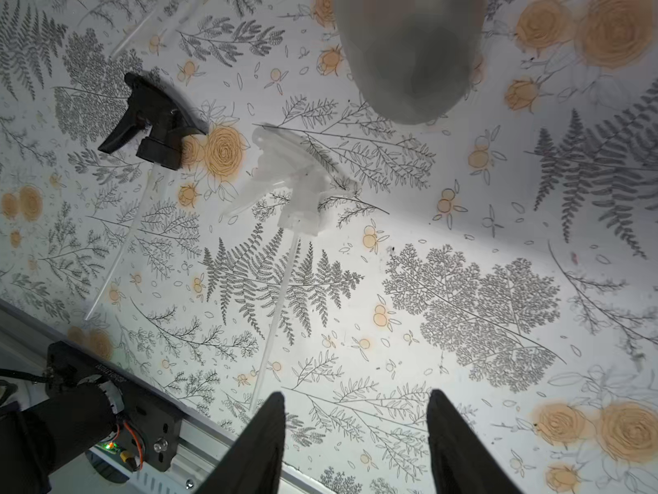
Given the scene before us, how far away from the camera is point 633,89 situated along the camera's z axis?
5.88 inches

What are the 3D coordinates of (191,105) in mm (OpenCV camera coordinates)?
(-124, -121, 267)

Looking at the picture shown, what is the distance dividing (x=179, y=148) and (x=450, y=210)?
0.808ft

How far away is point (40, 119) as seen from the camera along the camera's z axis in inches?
13.42

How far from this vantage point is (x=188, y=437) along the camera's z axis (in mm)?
309

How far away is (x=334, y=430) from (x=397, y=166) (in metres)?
0.22

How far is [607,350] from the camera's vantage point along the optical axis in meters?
0.16

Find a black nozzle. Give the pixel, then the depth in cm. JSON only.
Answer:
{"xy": [154, 124], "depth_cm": 25.9}

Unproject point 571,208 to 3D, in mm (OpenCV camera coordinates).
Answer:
(158, -24, 165)

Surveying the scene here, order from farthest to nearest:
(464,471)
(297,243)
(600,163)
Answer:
(297,243) → (600,163) → (464,471)

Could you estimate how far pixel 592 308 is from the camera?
6.51 inches

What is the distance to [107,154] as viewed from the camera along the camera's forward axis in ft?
1.02

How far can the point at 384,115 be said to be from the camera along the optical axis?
19.3 cm

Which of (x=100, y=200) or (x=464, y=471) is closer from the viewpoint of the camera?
(x=464, y=471)

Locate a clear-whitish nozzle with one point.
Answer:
(292, 184)

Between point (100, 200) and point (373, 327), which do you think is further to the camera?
point (100, 200)

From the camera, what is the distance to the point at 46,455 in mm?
269

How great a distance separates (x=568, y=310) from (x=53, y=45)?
0.53m

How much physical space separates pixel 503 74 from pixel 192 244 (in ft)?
0.94
